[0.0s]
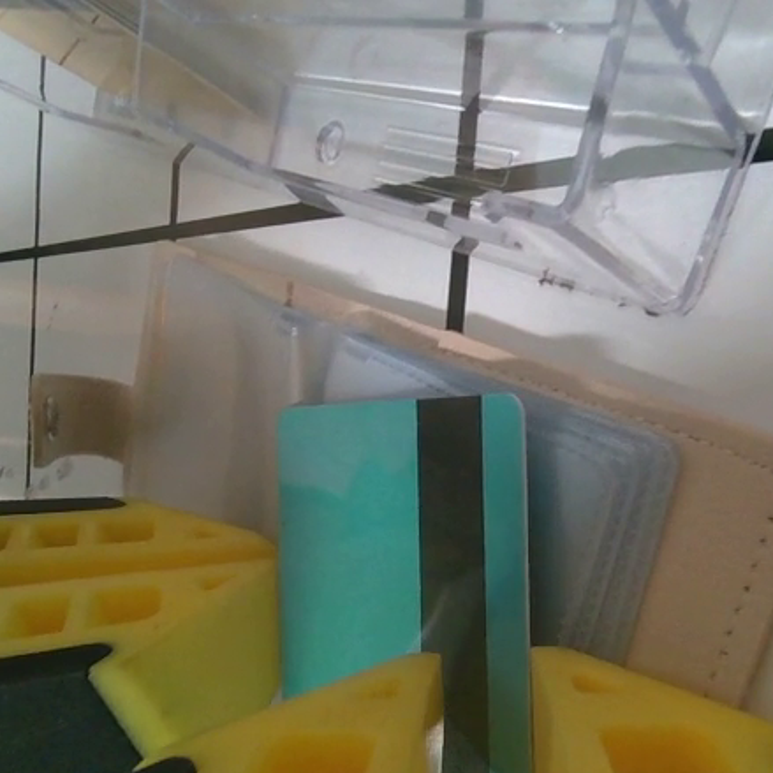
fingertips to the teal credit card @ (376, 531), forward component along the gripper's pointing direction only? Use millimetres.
20 mm forward.
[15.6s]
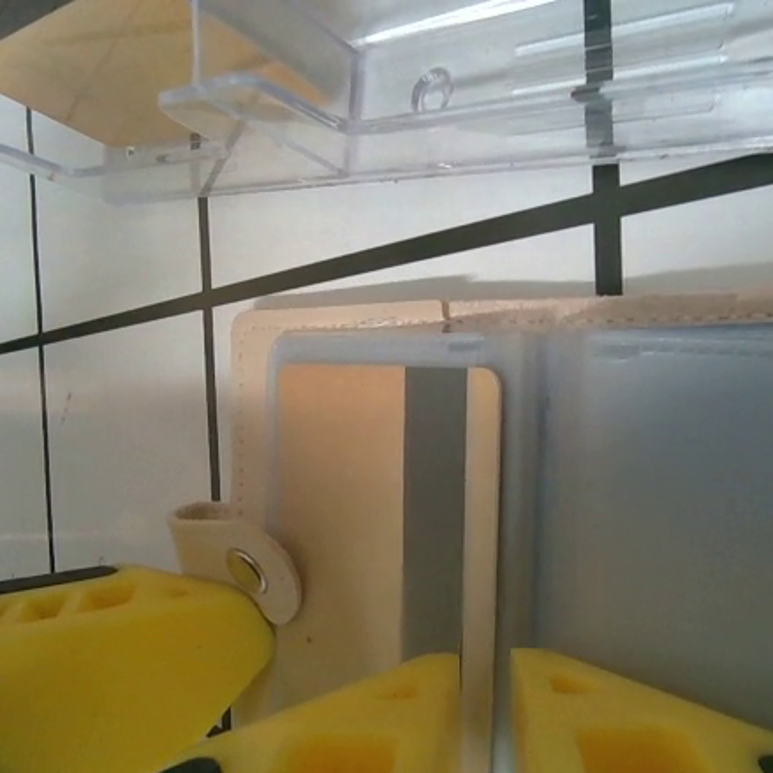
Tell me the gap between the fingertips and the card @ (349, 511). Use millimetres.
Distance is 40 mm.
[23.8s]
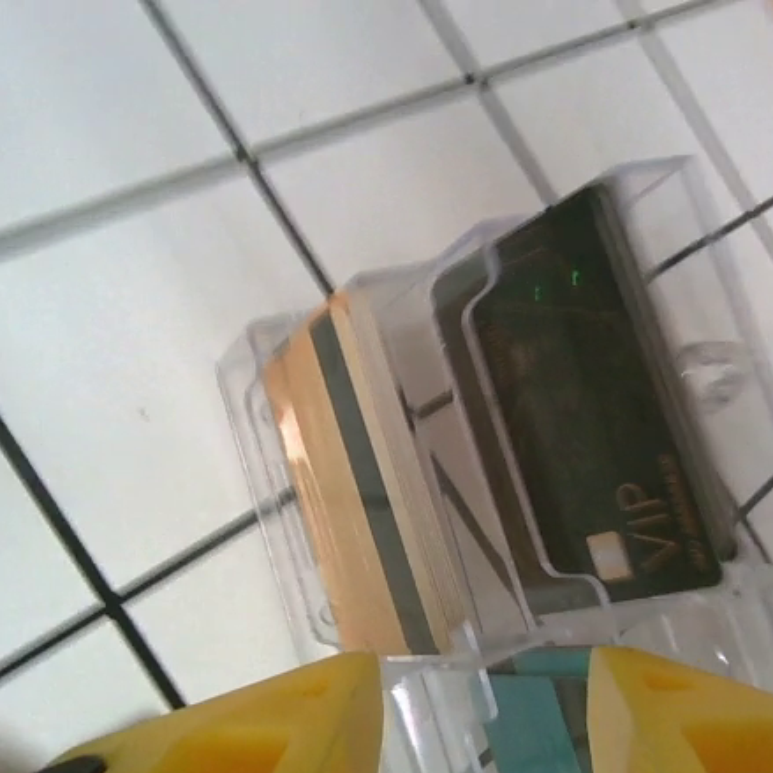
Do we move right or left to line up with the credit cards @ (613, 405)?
Looks like right.
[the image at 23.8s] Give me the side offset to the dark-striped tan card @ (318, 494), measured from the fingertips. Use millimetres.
I'd say 44 mm left.
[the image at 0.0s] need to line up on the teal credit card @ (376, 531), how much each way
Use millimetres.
Jog 17 mm left and 12 mm up.
